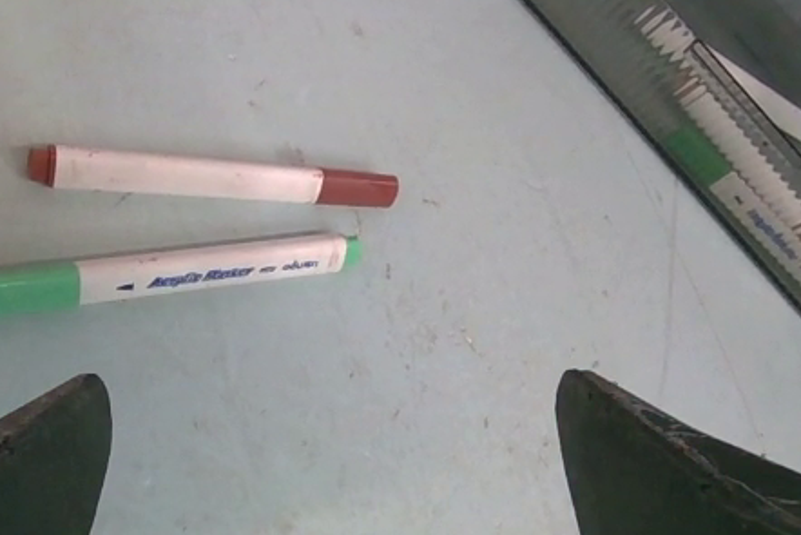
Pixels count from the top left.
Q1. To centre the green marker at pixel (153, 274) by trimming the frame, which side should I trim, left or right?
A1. Right.

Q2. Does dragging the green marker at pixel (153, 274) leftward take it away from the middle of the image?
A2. Yes.

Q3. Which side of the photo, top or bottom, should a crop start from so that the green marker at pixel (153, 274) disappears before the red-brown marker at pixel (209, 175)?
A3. Bottom.

